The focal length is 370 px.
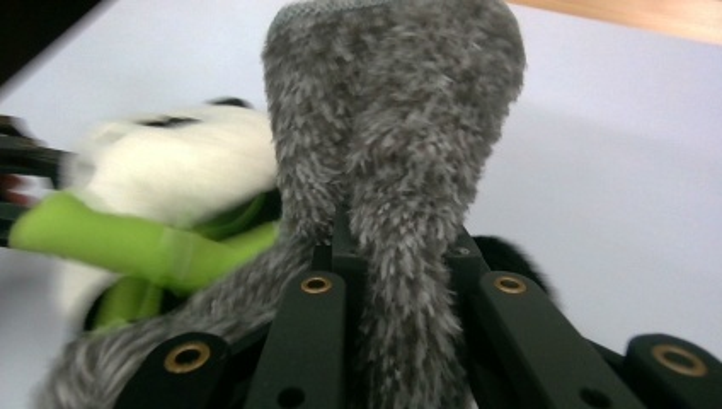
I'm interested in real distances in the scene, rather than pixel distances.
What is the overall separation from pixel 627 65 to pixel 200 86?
13.04 inches

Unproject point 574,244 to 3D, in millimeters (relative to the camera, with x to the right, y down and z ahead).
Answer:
(116, 22, 199)

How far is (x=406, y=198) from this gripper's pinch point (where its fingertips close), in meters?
0.037

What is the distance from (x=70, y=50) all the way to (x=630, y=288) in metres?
0.549

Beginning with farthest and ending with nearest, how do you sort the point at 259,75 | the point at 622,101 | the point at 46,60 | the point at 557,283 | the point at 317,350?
the point at 46,60 > the point at 259,75 > the point at 622,101 > the point at 557,283 > the point at 317,350

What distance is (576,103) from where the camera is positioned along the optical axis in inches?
9.32

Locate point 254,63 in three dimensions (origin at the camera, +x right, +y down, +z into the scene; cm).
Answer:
(-9.3, -12.4, 32.6)

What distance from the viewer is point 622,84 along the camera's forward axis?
23.5 centimetres

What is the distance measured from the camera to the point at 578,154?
22.1cm

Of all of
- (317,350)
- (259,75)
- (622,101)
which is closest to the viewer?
(317,350)

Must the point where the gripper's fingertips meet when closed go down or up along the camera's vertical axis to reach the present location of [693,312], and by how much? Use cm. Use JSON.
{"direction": "down", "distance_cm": 4.5}

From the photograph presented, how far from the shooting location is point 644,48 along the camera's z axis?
243mm

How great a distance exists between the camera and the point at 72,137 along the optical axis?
340 millimetres

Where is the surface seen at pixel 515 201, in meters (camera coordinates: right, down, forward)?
(0.091, -0.001, 0.217)

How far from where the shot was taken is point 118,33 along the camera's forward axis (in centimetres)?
40.0

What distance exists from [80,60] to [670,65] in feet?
1.719

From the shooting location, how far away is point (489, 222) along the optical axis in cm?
21.5

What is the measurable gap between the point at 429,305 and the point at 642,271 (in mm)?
177

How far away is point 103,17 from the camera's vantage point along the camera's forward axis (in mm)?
421

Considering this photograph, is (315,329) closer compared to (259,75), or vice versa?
(315,329)

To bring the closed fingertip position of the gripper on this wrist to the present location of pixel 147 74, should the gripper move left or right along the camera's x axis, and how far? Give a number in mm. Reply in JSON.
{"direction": "left", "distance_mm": 215}

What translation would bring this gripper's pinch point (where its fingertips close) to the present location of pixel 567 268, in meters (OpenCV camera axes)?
(0.101, 0.028, 0.083)

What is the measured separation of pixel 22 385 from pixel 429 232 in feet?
0.996

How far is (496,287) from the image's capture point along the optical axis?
2.84 inches

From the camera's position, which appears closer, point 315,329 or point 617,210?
point 315,329

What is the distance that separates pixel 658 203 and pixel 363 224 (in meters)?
0.200

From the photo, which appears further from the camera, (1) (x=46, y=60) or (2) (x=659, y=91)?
(1) (x=46, y=60)
